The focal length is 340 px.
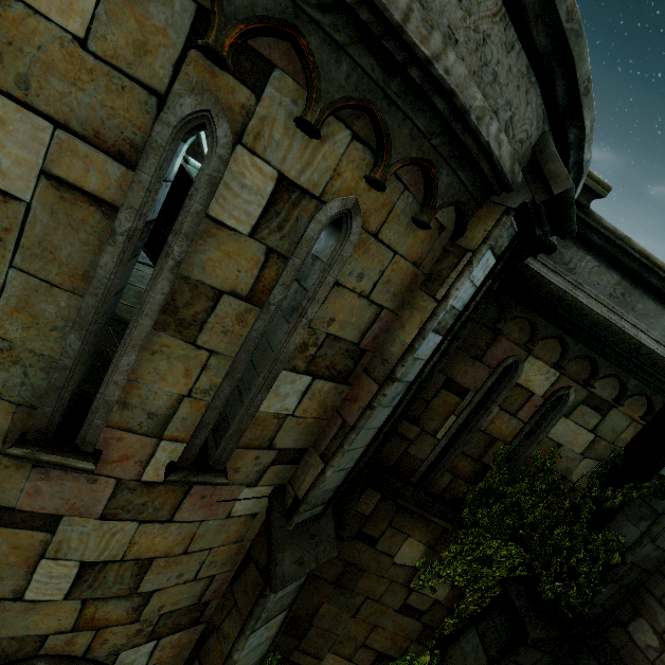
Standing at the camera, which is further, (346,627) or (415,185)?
(346,627)

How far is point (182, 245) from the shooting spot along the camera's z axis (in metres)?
2.11

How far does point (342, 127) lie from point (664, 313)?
522cm

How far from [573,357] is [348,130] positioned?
454 centimetres

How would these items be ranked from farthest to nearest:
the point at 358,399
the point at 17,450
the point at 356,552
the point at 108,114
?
the point at 356,552 > the point at 358,399 > the point at 17,450 > the point at 108,114

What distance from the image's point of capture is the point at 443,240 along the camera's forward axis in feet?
10.1

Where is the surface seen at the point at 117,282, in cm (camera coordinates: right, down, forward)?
(-135, -32, 214)

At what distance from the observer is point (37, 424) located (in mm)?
2310

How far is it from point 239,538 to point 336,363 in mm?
2328

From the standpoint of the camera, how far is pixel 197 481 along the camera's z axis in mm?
2834

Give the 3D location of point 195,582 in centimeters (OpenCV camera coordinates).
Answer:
(-148, 270, 365)

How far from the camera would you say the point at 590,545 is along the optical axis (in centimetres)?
494

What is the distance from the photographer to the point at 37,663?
118 inches

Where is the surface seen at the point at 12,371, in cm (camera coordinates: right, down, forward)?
(-208, 25, 221)

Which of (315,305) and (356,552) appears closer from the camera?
(315,305)

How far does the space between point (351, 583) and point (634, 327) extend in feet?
19.1

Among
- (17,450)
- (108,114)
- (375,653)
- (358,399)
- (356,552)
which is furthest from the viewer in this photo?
(375,653)

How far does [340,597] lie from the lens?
570 cm

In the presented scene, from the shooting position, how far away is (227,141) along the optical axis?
1.96 meters

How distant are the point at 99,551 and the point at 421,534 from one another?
15.2 feet

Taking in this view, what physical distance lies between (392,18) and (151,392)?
2729mm

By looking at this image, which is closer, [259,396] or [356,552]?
[259,396]

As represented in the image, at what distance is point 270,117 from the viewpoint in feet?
6.58
